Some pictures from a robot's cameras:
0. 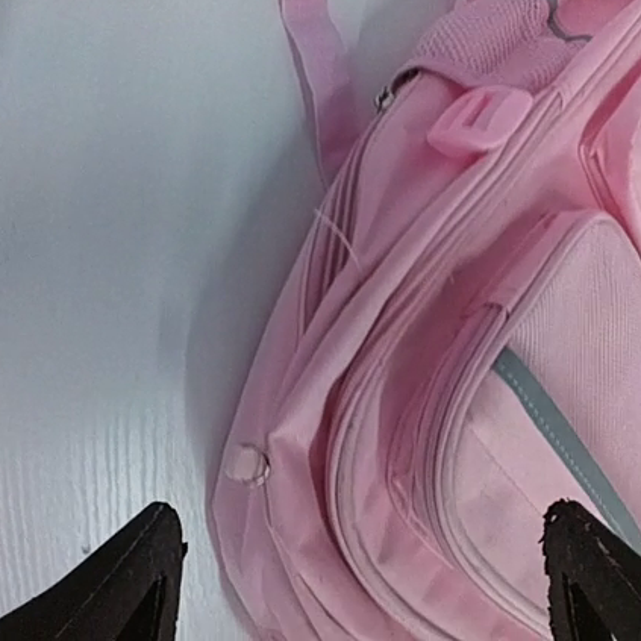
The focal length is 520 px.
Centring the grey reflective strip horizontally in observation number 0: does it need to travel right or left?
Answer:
left
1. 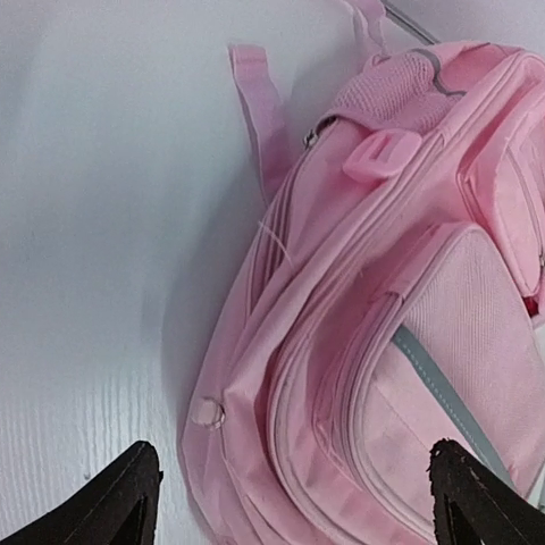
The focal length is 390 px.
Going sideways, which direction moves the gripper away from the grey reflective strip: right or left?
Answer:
left
